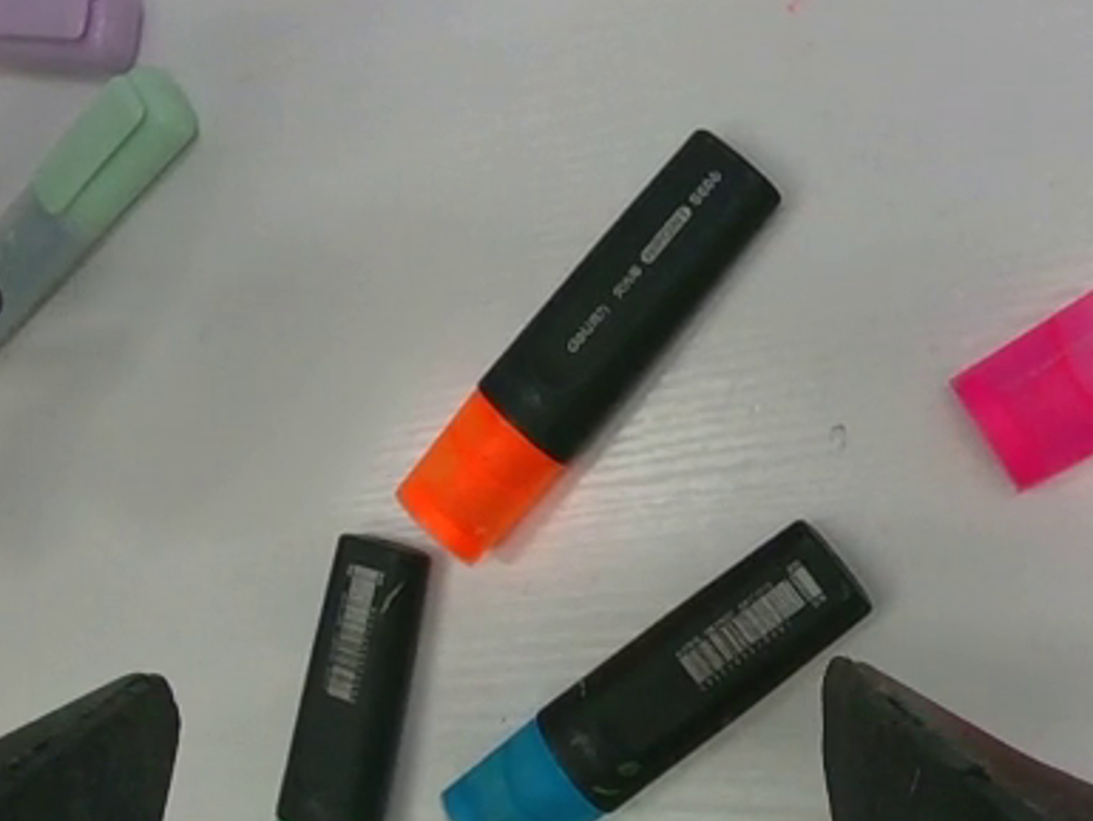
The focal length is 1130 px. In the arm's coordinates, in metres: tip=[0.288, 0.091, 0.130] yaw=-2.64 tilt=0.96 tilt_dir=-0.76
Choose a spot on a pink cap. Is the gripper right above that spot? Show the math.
Pink cap: pixel (1068, 390)
Going straight down, the gripper lands at: (688, 645)
Offset right in the image: about 0.073 m
Offset up in the image: about 0.046 m
Image right, in the arm's axes = (cos(yaw), sin(yaw)) = (cos(-2.64), sin(-2.64)) = (-0.877, -0.481)
Image up, in the arm's axes = (-sin(yaw), cos(yaw)) = (0.481, -0.877)
Move = offset right * image right + offset up * image up = 0.073 * (-0.877, -0.481) + 0.046 * (0.481, -0.877) = (-0.042, -0.075) m
New position = tip + move = (0.288, 0.091) + (-0.042, -0.075) = (0.246, 0.016) m
Distance to move = sqrt((-0.042)^2 + (-0.075)^2) = 0.086 m
Lined up (within 0.02 m)? 0.086 >= 0.02, so no
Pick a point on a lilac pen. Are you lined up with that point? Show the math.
Lilac pen: pixel (69, 26)
Going straight down, the gripper lands at: (688, 645)
Offset right in the image: about -0.157 m
Offset up in the image: about 0.158 m
Image right, in the arm's axes = (cos(yaw), sin(yaw)) = (cos(-2.64), sin(-2.64)) = (-0.877, -0.481)
Image up, in the arm's axes = (-sin(yaw), cos(yaw)) = (0.481, -0.877)
Move = offset right * image right + offset up * image up = -0.157 * (-0.877, -0.481) + 0.158 * (0.481, -0.877) = (0.214, -0.063) m
New position = tip + move = (0.288, 0.091) + (0.214, -0.063) = (0.502, 0.028) m
Distance to move = sqrt(0.214^2 + (-0.063)^2) = 0.223 m
Lined up (within 0.02 m)? 0.223 >= 0.02, so no
